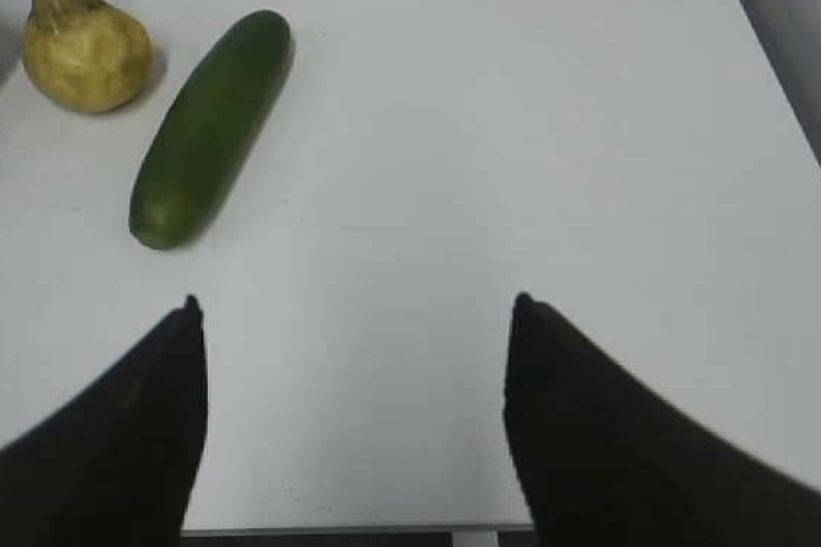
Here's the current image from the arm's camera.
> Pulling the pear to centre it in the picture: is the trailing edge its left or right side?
left
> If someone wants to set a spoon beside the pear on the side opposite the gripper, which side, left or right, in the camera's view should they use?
left
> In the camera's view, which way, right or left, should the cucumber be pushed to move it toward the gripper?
right
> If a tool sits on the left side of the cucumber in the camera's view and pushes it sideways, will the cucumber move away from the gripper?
no
